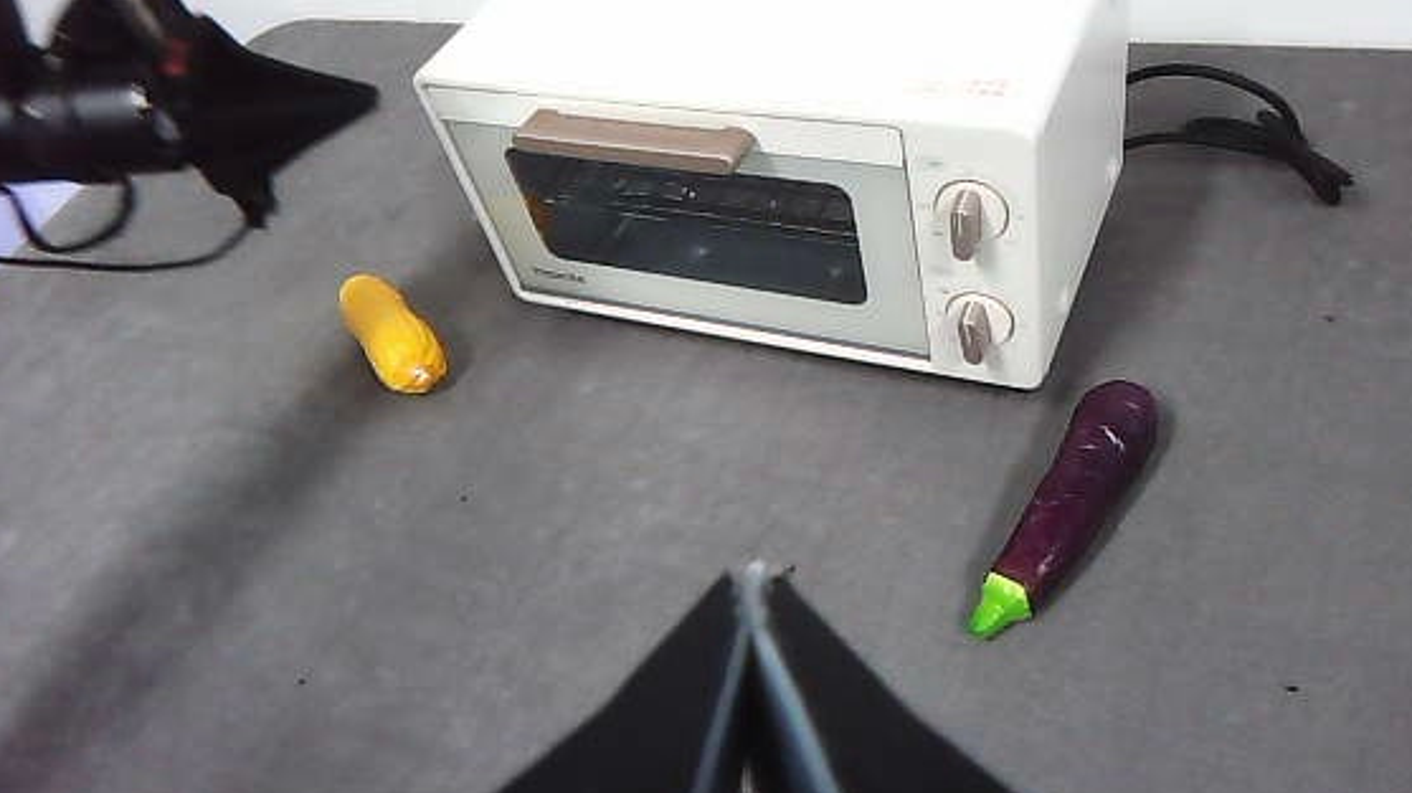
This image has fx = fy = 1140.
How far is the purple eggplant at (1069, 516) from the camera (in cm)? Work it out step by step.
Actual size ~ 3.7 cm
Edge pixels: (1031, 496), (1096, 531)
Size in the image = sqrt((1096 - 1031)**2 + (531 - 496)**2) = 74 px
Depth = focal length * actual size / size in the image = 1140 * 3.7 / 74 = 57.0 cm
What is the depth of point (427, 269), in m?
0.853
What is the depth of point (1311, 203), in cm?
74.0
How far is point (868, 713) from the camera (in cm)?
9.6
